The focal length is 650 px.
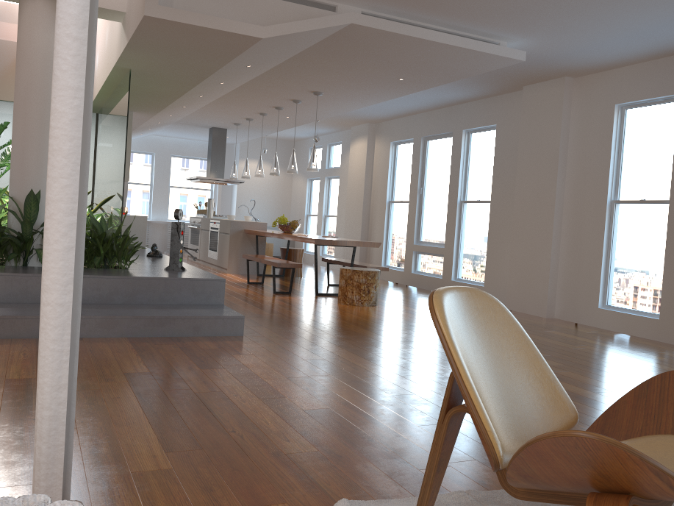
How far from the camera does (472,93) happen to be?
8.40 meters

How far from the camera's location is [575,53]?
20.6 ft

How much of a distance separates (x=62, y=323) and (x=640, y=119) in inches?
248

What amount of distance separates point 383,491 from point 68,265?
4.14 feet

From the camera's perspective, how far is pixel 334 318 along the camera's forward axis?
621 cm

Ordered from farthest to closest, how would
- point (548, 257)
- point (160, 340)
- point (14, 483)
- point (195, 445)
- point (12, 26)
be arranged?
point (12, 26)
point (548, 257)
point (160, 340)
point (195, 445)
point (14, 483)

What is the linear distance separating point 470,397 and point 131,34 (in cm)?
459

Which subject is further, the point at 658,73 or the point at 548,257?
the point at 548,257

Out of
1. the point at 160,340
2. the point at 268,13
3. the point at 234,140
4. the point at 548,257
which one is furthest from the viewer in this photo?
the point at 234,140

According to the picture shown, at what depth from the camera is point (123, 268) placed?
5.82 metres

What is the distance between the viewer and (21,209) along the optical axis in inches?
212

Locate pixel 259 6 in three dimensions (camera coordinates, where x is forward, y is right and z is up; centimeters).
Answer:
(506, -61, 191)

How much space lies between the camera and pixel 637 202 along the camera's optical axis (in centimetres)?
648

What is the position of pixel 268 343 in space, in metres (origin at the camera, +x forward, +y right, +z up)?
(4.75, -0.50, -0.65)

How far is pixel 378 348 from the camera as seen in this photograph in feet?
15.8

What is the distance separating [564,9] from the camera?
16.7 ft

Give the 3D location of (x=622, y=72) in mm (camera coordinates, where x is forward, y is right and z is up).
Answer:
(6634, 2936, 1853)

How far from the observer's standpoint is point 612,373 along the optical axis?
176 inches

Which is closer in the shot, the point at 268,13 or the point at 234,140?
the point at 268,13

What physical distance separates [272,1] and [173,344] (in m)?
2.74

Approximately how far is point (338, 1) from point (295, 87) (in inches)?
107

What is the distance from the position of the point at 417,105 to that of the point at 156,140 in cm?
700

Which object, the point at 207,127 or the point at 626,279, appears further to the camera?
the point at 207,127
